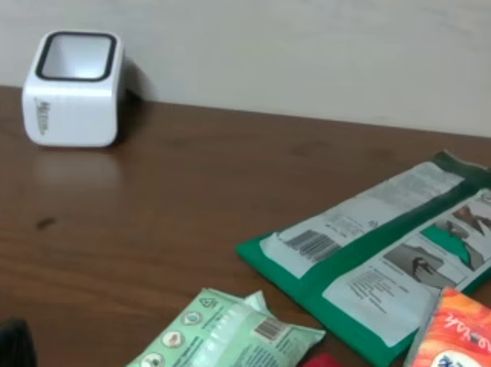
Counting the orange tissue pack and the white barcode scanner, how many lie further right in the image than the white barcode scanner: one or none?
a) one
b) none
a
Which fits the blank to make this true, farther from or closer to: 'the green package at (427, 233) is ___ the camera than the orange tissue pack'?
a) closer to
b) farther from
b
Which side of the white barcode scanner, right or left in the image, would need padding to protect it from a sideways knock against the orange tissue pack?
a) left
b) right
b
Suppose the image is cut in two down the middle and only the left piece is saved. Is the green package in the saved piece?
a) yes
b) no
b
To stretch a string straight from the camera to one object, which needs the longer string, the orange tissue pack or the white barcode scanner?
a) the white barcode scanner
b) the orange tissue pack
a
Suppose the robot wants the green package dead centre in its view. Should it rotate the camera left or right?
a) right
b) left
a
